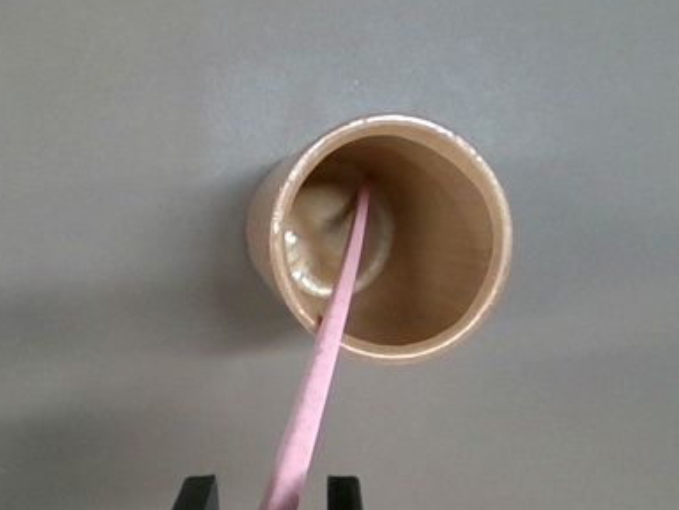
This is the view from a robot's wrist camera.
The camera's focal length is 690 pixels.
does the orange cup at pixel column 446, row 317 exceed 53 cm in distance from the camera Nope.
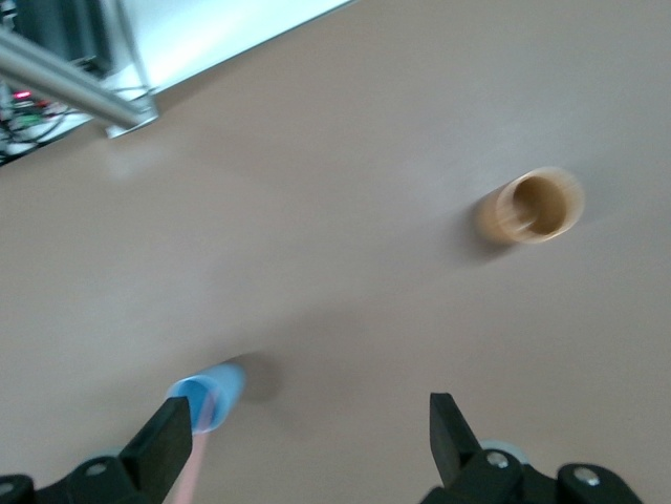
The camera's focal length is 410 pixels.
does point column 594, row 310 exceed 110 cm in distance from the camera Nope.
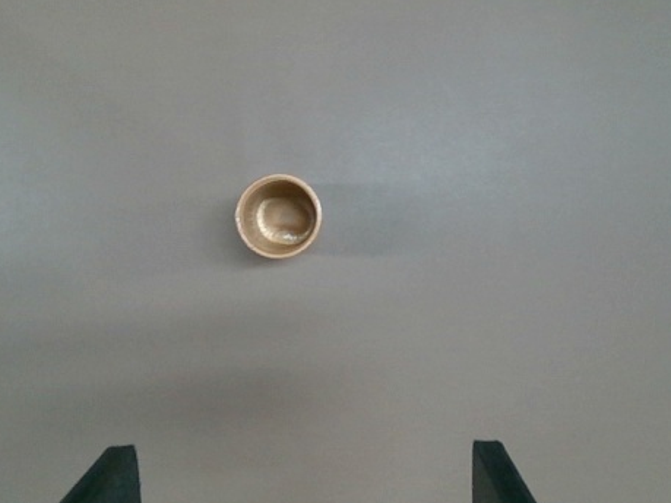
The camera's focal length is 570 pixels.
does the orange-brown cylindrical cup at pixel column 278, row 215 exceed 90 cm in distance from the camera Nope.
